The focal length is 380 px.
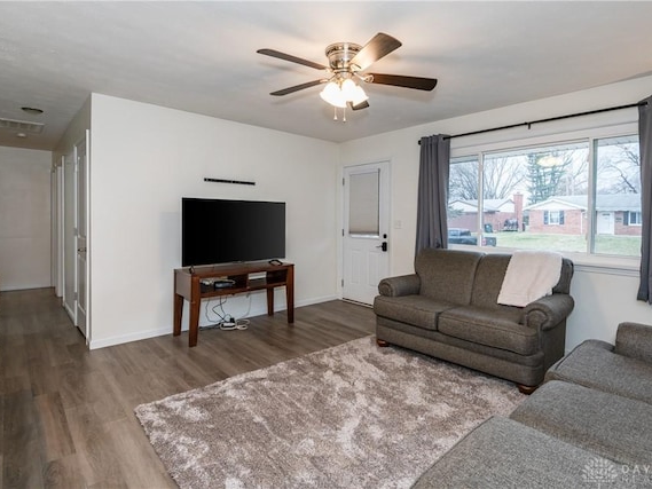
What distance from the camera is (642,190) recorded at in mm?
2918

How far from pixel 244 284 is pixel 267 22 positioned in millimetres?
2625

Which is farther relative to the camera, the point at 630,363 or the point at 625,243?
the point at 625,243

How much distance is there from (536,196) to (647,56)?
1.43 m

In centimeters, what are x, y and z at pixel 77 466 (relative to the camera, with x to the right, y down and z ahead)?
(-128, 114, 199)

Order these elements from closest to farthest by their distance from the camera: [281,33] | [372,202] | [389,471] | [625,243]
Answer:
[389,471] → [281,33] → [625,243] → [372,202]

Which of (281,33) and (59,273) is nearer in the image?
(281,33)

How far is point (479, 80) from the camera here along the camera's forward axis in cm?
314

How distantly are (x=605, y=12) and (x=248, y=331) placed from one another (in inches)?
158

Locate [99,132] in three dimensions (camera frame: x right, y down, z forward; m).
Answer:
(-2.14, -1.06, 3.65)

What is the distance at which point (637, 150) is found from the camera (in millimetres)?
3086

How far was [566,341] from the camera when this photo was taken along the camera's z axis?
347 cm

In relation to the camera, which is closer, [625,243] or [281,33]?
[281,33]

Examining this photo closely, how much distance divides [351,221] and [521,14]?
3.74 metres

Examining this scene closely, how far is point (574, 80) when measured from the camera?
10.1 ft

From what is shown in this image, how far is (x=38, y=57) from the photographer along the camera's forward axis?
2832 millimetres

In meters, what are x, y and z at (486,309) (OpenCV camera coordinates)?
(1.42, 0.58, 3.26)

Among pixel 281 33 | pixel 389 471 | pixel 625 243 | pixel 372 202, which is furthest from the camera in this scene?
pixel 372 202

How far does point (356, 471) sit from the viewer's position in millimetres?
1898

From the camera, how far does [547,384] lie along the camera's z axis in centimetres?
186

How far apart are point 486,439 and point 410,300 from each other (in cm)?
223

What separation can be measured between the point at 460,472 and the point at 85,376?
10.0 ft

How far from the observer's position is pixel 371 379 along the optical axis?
295 cm
